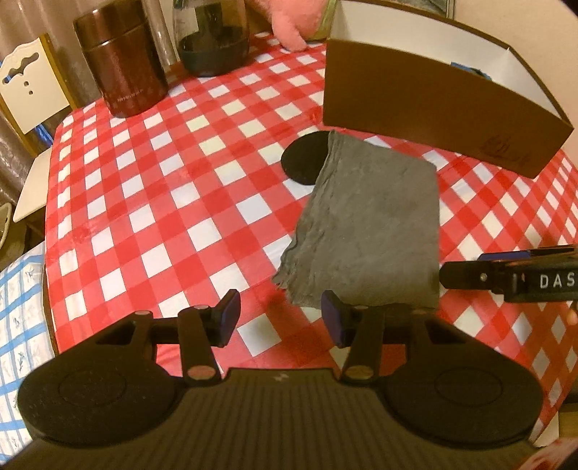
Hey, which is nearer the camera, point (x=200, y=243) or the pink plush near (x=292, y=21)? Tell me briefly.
I'd say point (x=200, y=243).
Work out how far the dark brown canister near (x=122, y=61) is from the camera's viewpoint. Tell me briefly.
About 274mm from the camera.
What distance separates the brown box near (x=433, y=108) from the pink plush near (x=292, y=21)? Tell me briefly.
Roughly 295mm in a straight line.
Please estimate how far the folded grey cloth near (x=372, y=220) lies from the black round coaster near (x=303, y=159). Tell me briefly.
Close to 98mm.
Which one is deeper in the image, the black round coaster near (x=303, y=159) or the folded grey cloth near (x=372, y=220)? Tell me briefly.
Farther: the black round coaster
